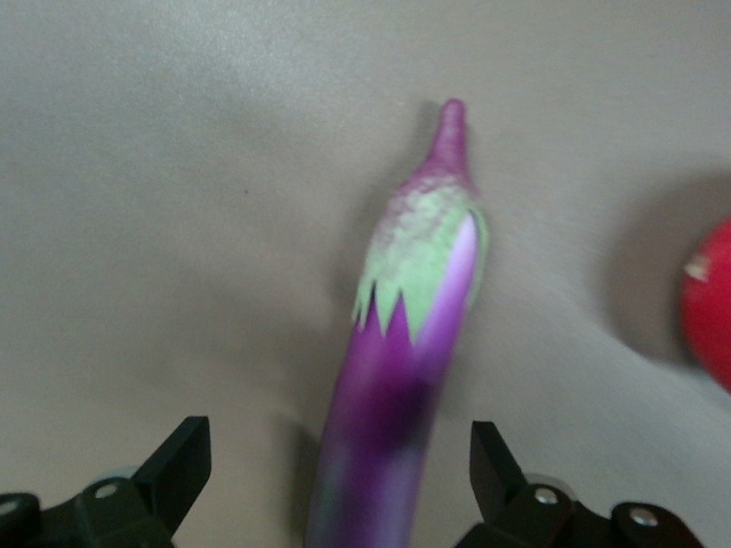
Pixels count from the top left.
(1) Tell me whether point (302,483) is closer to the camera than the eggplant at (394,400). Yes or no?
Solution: No
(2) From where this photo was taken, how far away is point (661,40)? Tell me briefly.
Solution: Maybe 14.8 centimetres.
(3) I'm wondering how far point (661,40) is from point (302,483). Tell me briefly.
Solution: Roughly 21.3 centimetres.
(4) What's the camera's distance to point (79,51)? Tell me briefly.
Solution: Depth: 16.3 centimetres.
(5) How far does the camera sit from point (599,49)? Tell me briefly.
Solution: Somewhere near 15.0 centimetres.
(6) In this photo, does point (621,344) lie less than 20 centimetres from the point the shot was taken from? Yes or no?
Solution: Yes
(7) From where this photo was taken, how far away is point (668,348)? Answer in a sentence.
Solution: The camera is 16.5 centimetres from point (668,348).
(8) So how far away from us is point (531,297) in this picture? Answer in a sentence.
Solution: It's about 16.5 centimetres away.
